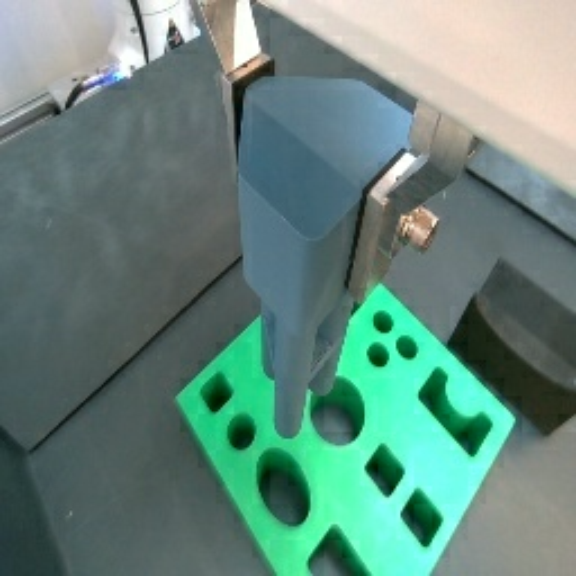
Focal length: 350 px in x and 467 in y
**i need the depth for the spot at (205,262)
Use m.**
0.448 meters

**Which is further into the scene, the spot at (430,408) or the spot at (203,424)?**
the spot at (430,408)

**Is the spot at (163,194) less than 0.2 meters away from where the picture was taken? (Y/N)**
N

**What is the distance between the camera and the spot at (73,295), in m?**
0.357 meters

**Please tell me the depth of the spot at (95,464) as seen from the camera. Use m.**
0.356 meters

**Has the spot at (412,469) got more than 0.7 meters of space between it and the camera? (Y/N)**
N

